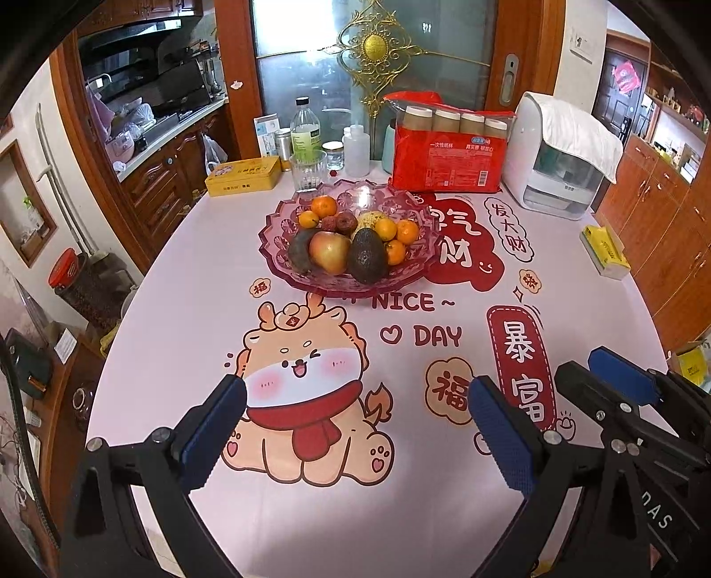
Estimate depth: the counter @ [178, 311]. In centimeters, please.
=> 39.1 centimeters
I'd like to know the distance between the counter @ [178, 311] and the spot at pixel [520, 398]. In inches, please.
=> 21.2 inches
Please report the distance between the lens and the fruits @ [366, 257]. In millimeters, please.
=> 363 millimeters
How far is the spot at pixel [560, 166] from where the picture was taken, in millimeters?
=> 443 millimeters
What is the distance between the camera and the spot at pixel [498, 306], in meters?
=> 0.392 meters
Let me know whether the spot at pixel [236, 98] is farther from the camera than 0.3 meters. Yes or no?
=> Yes
